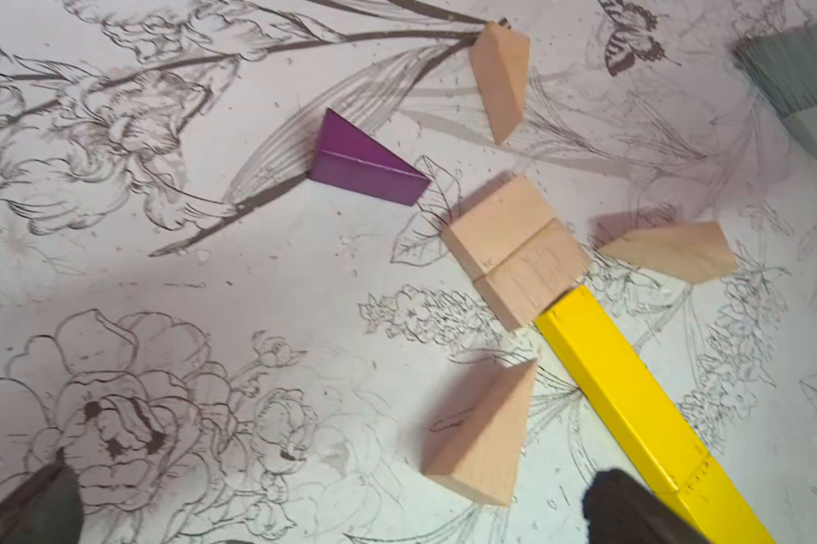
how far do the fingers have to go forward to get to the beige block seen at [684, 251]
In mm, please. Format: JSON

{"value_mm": 177}

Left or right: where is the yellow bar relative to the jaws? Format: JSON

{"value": "right"}

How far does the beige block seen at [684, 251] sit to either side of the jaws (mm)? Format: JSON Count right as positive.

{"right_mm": 188}

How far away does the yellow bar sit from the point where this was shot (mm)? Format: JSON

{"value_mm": 253}

